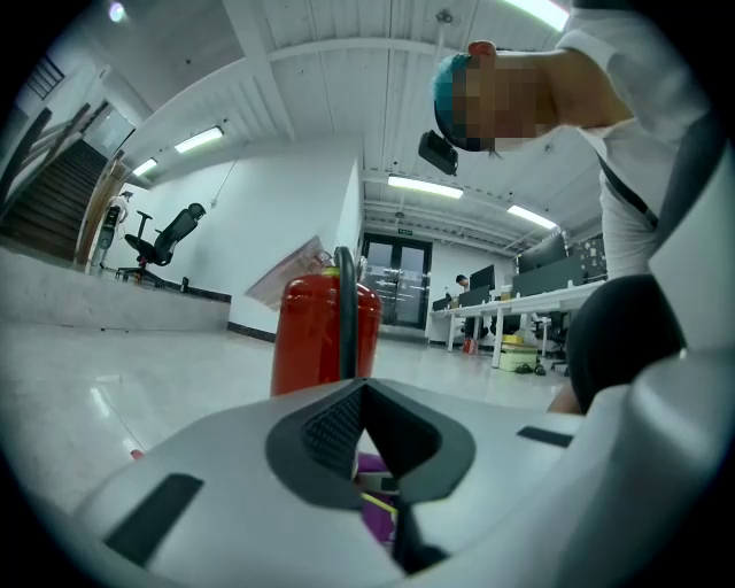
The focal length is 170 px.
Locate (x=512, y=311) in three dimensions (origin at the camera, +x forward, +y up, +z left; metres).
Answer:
(1.460, -0.181, -1.508)

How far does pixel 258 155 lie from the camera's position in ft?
6.270

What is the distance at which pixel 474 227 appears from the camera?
324.5cm

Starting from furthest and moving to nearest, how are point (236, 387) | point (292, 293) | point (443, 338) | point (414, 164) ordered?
point (443, 338) → point (414, 164) → point (236, 387) → point (292, 293)

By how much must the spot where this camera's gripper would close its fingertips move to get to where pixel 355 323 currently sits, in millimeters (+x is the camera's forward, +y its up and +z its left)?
(19, 31, 16)

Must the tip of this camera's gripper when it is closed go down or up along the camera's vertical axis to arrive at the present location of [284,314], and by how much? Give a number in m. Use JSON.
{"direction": "up", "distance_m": 0.032}

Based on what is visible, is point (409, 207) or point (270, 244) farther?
point (409, 207)

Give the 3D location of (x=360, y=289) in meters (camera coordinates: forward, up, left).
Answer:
(0.196, 0.005, 0.006)

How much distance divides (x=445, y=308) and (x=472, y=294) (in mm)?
978

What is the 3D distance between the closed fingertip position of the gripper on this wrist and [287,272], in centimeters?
18.2

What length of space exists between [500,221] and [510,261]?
1.821 metres

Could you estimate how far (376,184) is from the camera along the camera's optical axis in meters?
2.916

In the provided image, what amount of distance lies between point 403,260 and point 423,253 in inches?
22.41

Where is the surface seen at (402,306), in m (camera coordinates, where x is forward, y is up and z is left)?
(4.166, -0.292, -0.902)

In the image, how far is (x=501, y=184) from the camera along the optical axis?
2167 mm

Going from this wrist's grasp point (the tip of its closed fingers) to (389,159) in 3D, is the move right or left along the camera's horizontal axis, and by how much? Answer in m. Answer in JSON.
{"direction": "right", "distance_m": 0.374}

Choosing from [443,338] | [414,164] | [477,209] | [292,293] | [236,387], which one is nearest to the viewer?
[292,293]

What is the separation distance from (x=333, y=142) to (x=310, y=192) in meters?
0.924

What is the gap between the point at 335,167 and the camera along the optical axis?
180.6cm

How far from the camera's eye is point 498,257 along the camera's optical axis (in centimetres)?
416.5

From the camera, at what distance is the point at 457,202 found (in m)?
2.917

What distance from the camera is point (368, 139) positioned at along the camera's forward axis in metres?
2.003

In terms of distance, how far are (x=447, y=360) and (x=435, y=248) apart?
10.455 feet

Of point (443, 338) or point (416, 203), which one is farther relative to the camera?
point (443, 338)

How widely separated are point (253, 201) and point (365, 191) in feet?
7.046

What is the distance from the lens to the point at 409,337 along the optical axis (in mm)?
3894
